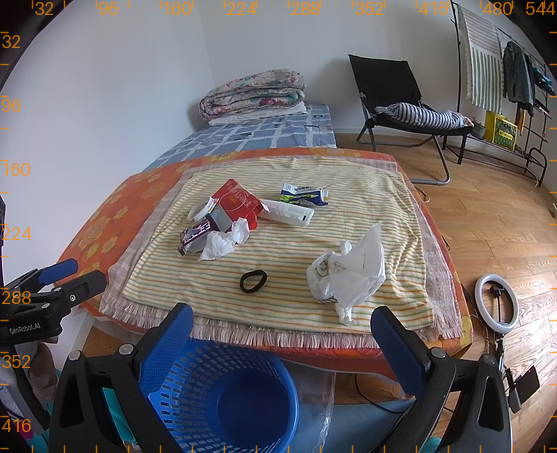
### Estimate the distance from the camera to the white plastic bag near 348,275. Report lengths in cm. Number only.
23.4

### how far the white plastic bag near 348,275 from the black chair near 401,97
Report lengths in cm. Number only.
161.2

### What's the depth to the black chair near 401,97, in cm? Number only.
111.1

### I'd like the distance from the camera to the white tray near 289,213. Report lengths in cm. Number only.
38.0

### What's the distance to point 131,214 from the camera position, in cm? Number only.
55.4

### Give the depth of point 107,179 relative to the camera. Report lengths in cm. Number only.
73.7

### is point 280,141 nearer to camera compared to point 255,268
no

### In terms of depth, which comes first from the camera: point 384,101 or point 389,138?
point 384,101

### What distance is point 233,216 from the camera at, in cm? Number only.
38.0

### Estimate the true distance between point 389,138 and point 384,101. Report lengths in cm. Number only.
45.4

